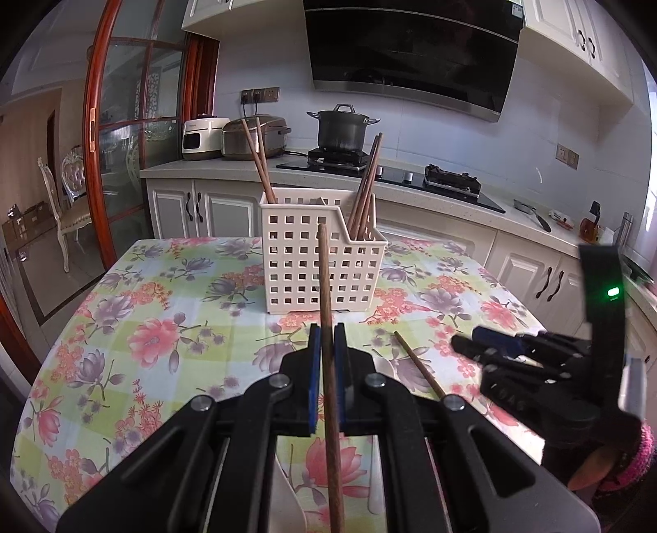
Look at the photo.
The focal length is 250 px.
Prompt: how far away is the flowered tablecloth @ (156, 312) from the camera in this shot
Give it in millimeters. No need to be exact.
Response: About 294 millimeters.

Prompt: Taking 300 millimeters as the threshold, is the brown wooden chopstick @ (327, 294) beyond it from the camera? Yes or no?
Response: No.

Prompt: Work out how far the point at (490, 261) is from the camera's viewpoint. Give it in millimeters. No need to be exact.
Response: About 698 millimeters.

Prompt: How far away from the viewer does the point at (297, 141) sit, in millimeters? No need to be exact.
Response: About 1251 millimeters.

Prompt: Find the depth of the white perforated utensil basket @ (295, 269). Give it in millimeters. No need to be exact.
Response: About 292 millimeters.

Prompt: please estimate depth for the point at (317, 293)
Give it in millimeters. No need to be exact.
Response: About 315 millimeters.

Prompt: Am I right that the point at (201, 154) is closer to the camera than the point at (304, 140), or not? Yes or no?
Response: Yes.

